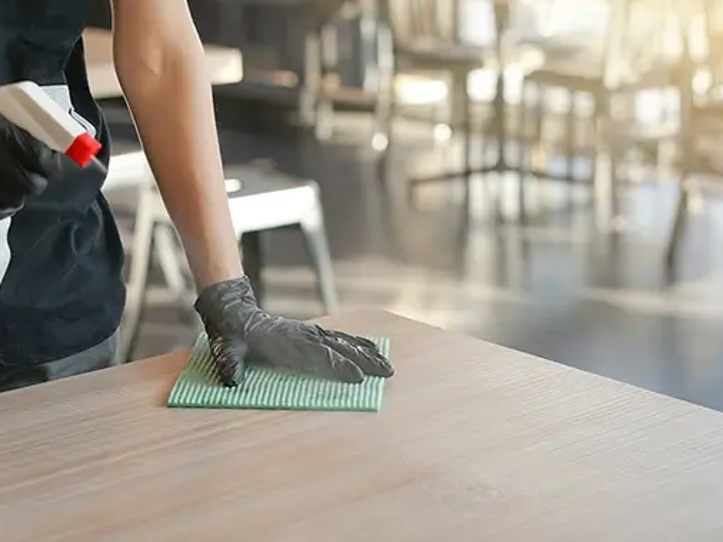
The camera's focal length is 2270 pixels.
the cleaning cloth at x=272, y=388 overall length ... 0.5 ft
